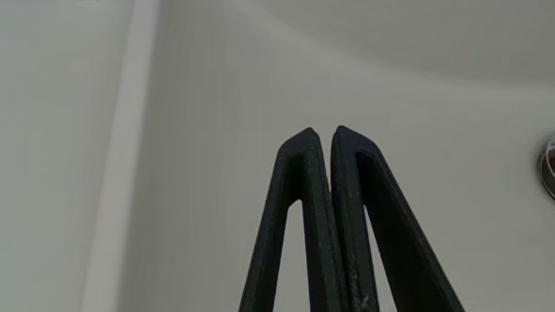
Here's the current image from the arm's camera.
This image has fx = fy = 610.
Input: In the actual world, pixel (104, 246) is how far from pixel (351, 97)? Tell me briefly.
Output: 0.255 m or so.
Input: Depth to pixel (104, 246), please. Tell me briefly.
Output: Somewhere near 0.251 m.
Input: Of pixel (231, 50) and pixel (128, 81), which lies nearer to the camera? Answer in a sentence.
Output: Pixel (128, 81) sits closer.
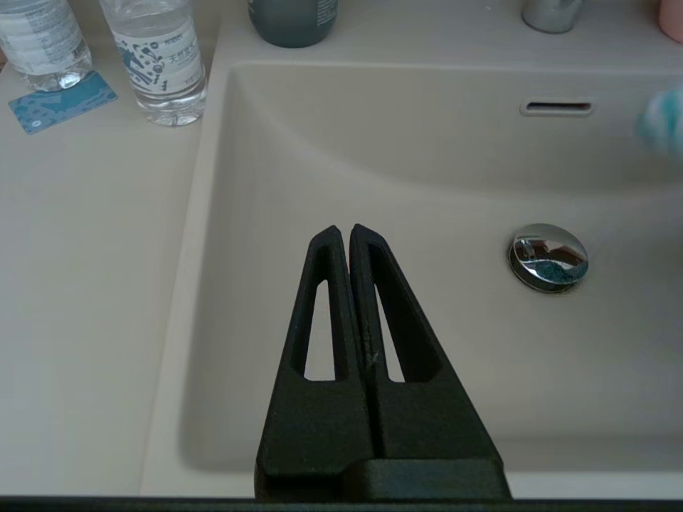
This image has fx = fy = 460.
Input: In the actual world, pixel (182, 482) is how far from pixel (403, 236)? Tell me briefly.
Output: 0.303 m or so.
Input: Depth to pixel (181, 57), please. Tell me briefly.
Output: Somewhere near 0.363 m.
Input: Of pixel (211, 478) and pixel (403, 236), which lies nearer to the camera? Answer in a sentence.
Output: Pixel (211, 478) sits closer.
